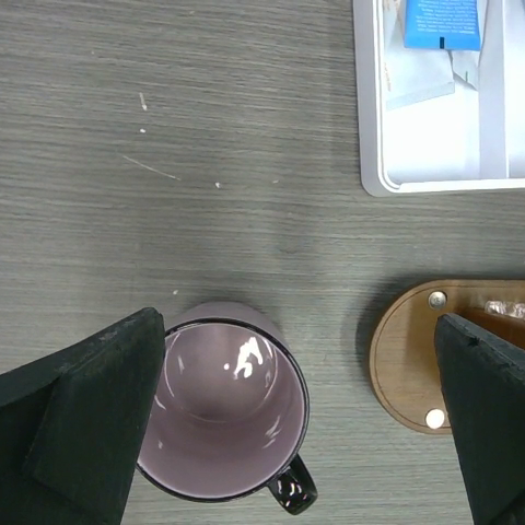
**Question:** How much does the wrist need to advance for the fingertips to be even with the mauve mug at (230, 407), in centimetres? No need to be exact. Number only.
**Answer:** 4

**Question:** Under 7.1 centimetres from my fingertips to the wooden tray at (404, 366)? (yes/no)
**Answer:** No.

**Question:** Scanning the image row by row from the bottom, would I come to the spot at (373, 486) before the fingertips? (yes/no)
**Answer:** Yes.

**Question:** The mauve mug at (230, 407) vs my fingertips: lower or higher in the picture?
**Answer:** Lower.

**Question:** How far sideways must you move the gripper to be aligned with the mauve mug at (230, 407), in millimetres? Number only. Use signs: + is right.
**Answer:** -45

